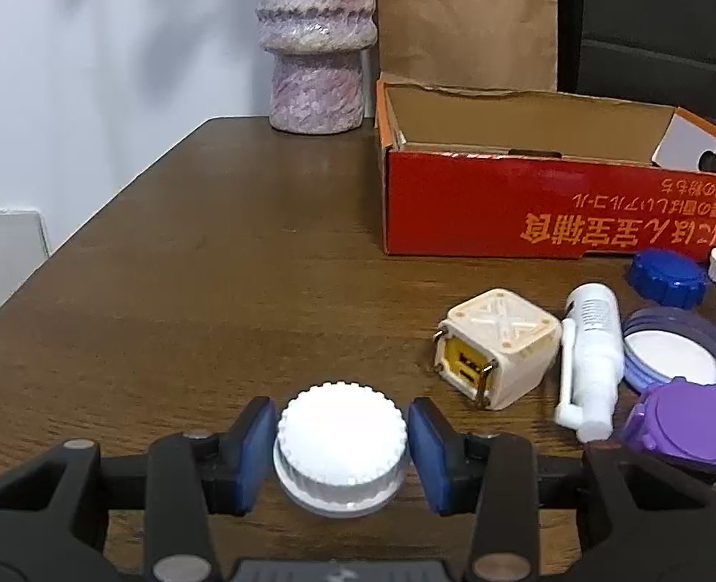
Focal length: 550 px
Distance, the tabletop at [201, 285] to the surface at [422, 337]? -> 5.4 inches
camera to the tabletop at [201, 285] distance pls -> 12.7 inches
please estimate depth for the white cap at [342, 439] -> 5.7 inches
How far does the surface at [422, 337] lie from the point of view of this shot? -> 11.1 inches
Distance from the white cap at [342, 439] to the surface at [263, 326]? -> 6.0 inches
